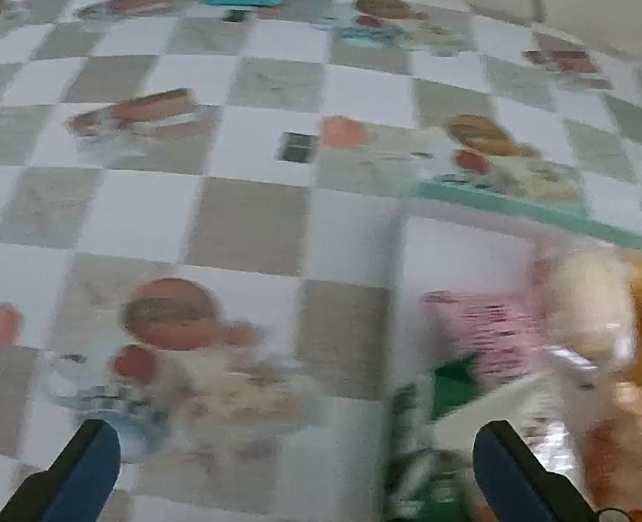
From the camera's point of view, which is nearer: the spot at (235, 308) or the spot at (564, 502)?
=> It looks like the spot at (564, 502) is nearer.
closest to cam between the spot at (388, 41) and the spot at (459, 276)?
=> the spot at (459, 276)
Between the spot at (46, 403) and the spot at (430, 205), what's closest to the camera?
=> the spot at (46, 403)
Estimate depth: the spot at (189, 367).
=> Roughly 21.5 cm.
